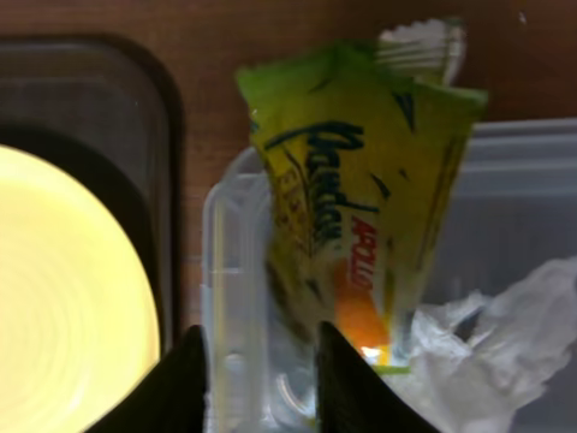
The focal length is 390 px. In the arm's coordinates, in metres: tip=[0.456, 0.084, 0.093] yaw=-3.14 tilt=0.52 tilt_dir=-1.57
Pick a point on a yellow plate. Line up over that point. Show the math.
Yellow plate: at (15, 324)
Where the gripper would land: (253, 304)
Error right in the image ≈ -0.118 m
Error up in the image ≈ -0.012 m
Image right, in the arm's axes = (cos(yaw), sin(yaw)) = (cos(-3.14), sin(-3.14)) = (-1.000, -0.002)
Image up, in the arm's axes = (-sin(yaw), cos(yaw)) = (0.002, -1.000)
Move = error right × image right + error up × image up = -0.118 × (-1.000, -0.002) + (-0.012) × (0.002, -1.000) = (0.118, 0.012) m
Goal = tip + move = (0.456, 0.084) + (0.118, 0.012) = (0.574, 0.096) m
Length of the move = √(0.118² + 0.012²) = 0.119 m
Lined up before the move (within 0.02 m)? 0.119 ≥ 0.02, so no
